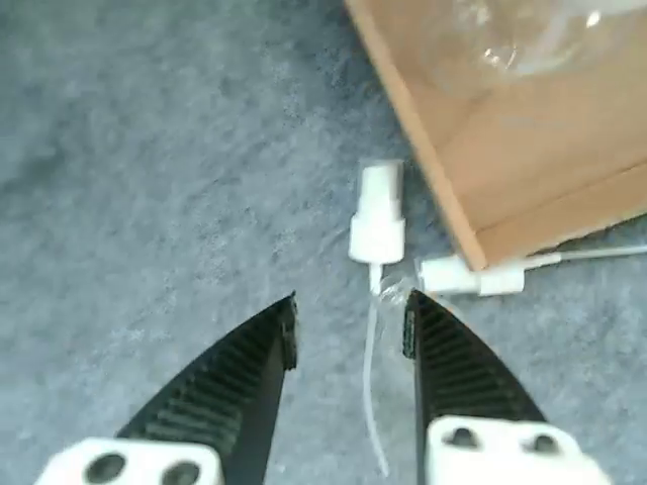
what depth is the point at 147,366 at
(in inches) 8.9in
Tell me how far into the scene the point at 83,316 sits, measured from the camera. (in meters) 0.221m
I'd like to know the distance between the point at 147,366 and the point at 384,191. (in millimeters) 146mm
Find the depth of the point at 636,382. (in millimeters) 208mm
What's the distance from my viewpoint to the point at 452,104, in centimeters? 18.1cm
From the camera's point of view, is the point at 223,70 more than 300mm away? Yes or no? no
